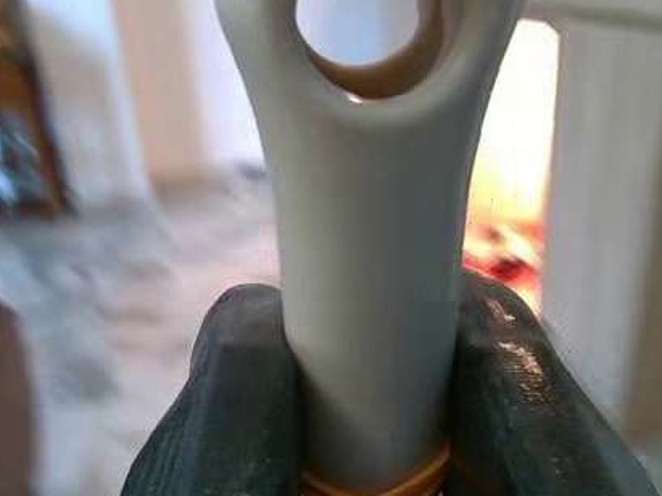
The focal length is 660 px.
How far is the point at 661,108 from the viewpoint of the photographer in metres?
1.00

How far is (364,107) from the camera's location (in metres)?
0.06

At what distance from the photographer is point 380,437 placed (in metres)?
0.08

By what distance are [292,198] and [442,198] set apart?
0.01 meters

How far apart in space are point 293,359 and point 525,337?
2.7cm

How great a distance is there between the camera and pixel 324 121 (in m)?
0.06

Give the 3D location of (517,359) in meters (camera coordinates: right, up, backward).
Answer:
(0.020, -0.012, -0.071)

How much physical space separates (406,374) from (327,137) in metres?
0.03

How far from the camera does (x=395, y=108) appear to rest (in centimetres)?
6.1

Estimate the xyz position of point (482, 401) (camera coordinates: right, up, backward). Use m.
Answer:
(0.016, -0.016, -0.068)

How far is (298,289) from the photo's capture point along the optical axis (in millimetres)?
71

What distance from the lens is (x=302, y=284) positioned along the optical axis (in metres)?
0.07

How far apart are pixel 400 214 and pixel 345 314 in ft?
0.04

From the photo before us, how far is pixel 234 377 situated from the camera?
0.220 feet

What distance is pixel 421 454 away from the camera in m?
0.08

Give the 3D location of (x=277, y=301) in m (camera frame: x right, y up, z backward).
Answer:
(-0.007, -0.007, -0.078)
